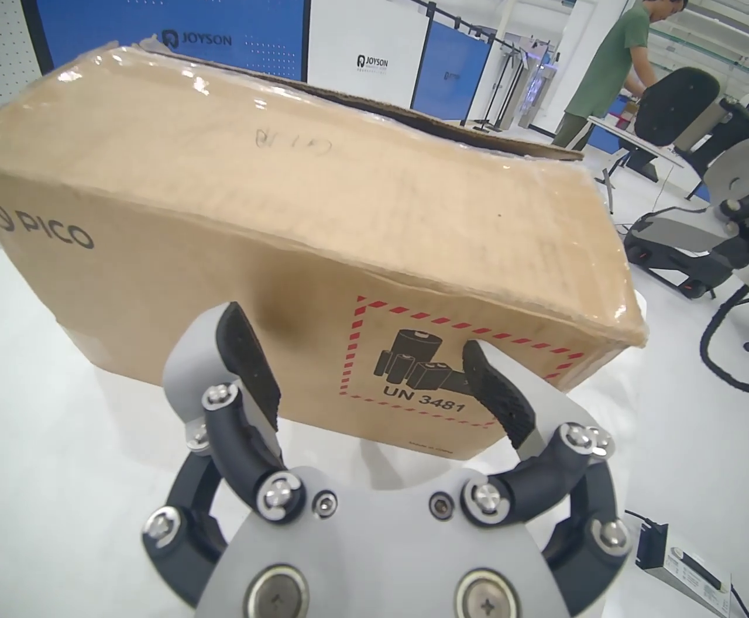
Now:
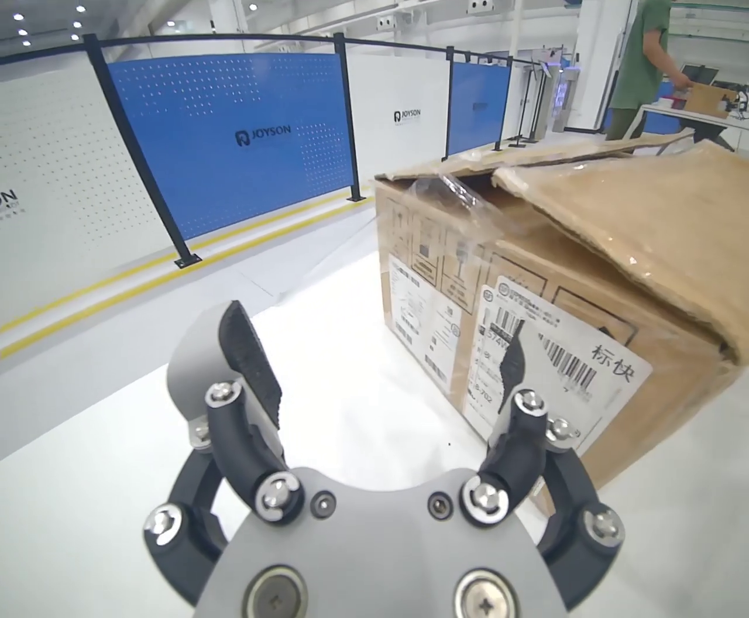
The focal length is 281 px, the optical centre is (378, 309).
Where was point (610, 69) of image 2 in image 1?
[583, 78]
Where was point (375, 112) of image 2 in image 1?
[336, 49]
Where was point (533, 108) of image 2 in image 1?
[504, 96]
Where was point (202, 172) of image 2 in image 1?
hidden
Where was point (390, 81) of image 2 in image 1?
[360, 19]
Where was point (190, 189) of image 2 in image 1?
hidden
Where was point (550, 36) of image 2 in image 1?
[539, 28]
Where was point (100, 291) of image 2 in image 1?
out of view
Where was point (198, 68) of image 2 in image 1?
out of view
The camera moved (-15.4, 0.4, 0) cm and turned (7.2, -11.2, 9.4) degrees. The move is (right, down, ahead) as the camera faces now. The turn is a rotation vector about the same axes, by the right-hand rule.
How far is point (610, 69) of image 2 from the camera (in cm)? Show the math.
Same point in image 1: (583, 78)
Lens distortion: too large to triangulate
Depth: about 354.1 cm
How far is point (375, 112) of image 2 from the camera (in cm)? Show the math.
Same point in image 1: (336, 49)
Lens distortion: too large to triangulate
Depth: about 226.0 cm
